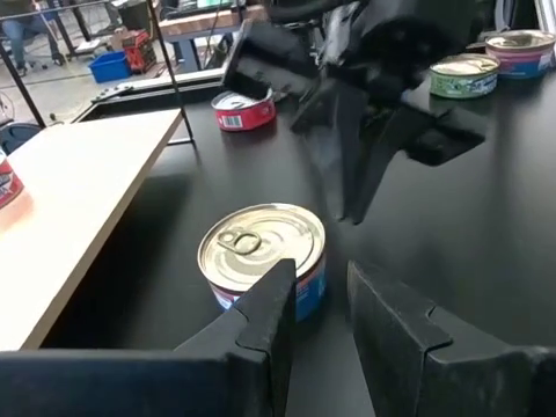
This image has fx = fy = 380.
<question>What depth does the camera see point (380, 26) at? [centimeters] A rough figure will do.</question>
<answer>20 cm</answer>
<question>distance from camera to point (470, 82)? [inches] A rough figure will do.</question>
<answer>19 in</answer>
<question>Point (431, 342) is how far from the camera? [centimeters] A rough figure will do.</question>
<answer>6 cm</answer>
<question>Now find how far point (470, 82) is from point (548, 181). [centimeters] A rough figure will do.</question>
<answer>22 cm</answer>
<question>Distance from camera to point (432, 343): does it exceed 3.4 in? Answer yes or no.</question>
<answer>no</answer>
